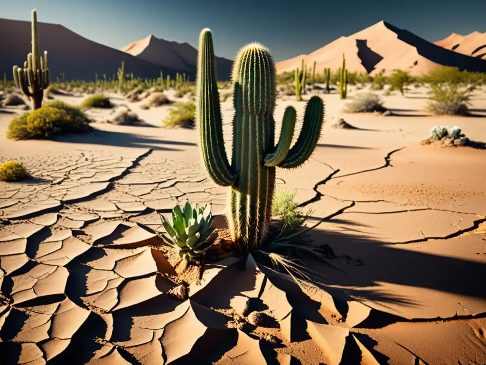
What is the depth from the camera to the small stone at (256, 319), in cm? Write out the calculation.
Edge pixels: (247, 318), (263, 318)
Actual size across the line of sight: about 12.2 cm
Apparent size = 263 - 247 = 16 px
Focal length: about 390 px
Depth = focal length * actual size / apparent size = 390 * 12.2 / 16 = 297.4 cm
